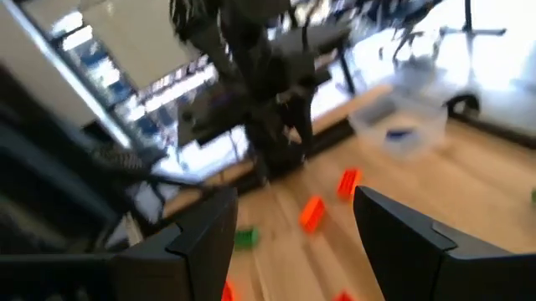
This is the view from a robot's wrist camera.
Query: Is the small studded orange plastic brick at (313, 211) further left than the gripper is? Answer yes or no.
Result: No
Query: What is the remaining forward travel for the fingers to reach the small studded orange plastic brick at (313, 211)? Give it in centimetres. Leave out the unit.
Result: 33.9
